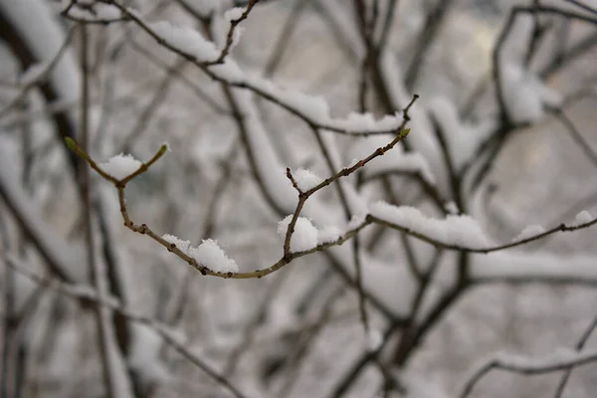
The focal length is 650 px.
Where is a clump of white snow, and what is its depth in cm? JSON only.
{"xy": [434, 226], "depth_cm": 31.8}
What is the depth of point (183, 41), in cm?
31.9
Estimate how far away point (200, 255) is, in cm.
24.5
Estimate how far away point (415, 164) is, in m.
0.419
